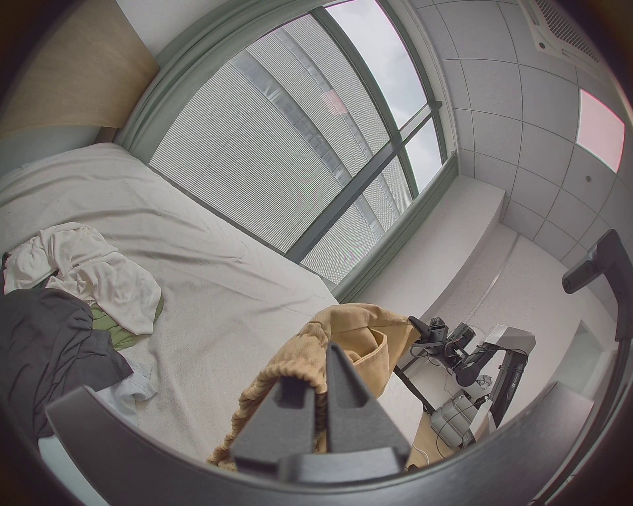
What distance is the surface at (216, 361) from the camera at? Answer: 30.3 centimetres
Let me check the distance from the surface at (205, 171) to the surface at (216, 137). Answer: 23.2 centimetres
For the surface at (216, 137) and the surface at (282, 137), which is farther from the camera? Answer: The surface at (282, 137)
160 centimetres — is the surface at (205, 171) closer than that to the camera? Yes or no? Answer: Yes
Would the surface at (322, 256) be more than 300 centimetres from the camera in this shot? Yes or no? Answer: No
What is the depth value of the surface at (173, 333)? Answer: 27.2 centimetres
Distance of the surface at (373, 170) from the lens? Answer: 146.7 centimetres
